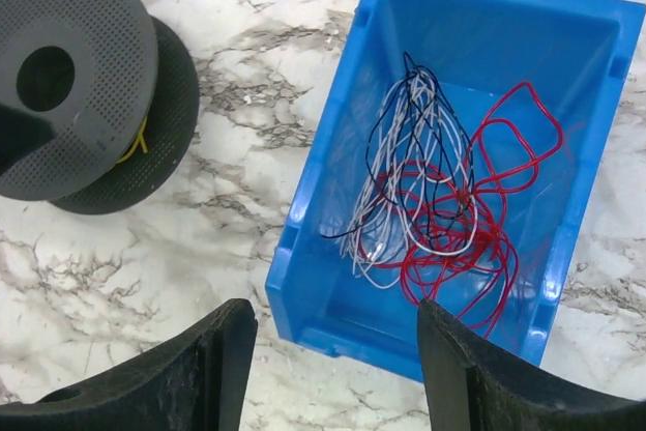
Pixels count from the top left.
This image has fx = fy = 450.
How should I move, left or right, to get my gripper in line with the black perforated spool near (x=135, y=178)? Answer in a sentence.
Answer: Compared with the jaws, the black perforated spool near (x=135, y=178) is off to the left.
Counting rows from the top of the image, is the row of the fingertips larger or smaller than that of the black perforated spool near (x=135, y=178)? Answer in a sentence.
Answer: The row number is larger for the fingertips.
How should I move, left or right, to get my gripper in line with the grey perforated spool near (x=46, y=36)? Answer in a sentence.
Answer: Compared with the jaws, the grey perforated spool near (x=46, y=36) is off to the left.
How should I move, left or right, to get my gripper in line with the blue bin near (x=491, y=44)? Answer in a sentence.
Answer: Compared with the jaws, the blue bin near (x=491, y=44) is off to the right.
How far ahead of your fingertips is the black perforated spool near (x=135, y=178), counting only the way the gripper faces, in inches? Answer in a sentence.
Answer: The gripper's remaining advance to be level with the black perforated spool near (x=135, y=178) is 9.0 inches.
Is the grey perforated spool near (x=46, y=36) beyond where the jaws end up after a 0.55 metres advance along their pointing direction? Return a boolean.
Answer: false
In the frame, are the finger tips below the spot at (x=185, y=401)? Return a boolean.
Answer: False.
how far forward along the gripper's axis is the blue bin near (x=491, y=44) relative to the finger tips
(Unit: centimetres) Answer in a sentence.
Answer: The along-axis distance from the fingertips to the blue bin near (x=491, y=44) works out to 20.8 centimetres.
